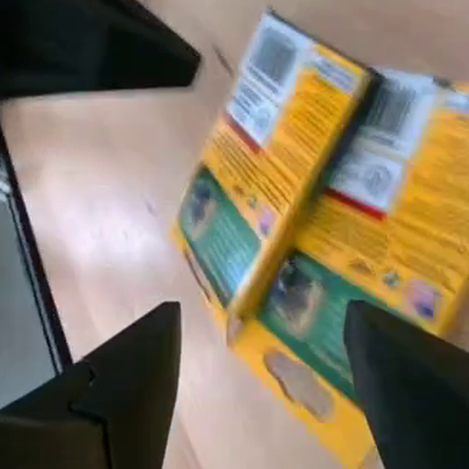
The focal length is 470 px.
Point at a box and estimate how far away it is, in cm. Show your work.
Position in the image: (393, 238)
Endpoints: (312, 210), (467, 295)
Apparent size = sqrt((467 - 312)**2 + (295 - 210)**2) = 177 px
Real size ~ 5.6 cm
Distance from the camera = focal length * real size / apparent size = 470 * 5.6 / 177 = 14.9 cm
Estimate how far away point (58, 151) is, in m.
0.365
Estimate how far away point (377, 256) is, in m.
0.142
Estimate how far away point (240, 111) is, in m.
0.186
